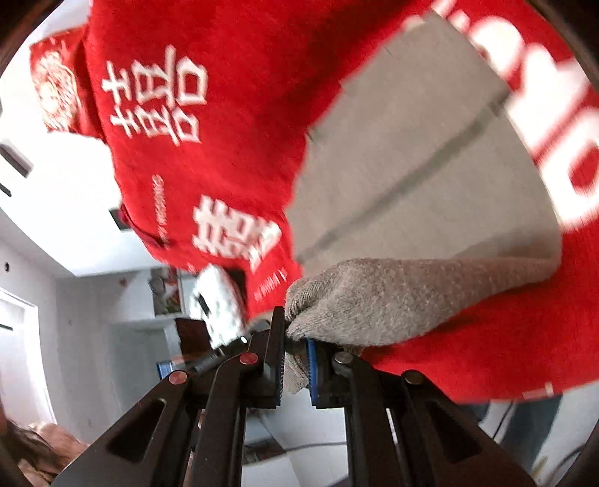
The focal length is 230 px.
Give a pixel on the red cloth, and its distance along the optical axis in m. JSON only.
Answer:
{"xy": [225, 150], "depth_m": 0.442}

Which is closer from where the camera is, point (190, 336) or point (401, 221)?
point (401, 221)

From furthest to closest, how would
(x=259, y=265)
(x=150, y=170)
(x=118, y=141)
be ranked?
(x=259, y=265), (x=150, y=170), (x=118, y=141)

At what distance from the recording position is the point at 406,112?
0.617 ft

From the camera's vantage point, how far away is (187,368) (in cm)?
25.1

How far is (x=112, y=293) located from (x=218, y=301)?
8.183ft

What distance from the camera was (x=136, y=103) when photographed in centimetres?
31.4

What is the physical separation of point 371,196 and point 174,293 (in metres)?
2.651

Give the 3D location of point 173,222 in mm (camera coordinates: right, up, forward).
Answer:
(-428, 112, 744)

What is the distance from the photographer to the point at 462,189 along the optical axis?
5.60 inches

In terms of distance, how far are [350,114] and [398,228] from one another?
186mm

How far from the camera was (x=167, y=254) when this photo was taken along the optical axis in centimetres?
96.9

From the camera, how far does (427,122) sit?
166 millimetres

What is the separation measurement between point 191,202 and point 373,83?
592 mm

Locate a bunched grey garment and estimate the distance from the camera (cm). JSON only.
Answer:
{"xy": [411, 209], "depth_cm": 19.8}

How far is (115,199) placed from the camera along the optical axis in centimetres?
85.0

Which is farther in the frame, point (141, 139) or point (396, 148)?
point (141, 139)

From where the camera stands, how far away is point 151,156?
472 millimetres

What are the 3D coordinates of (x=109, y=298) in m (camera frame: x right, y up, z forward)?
(-2.481, -0.592, 2.354)

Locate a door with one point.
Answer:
(15, 355)
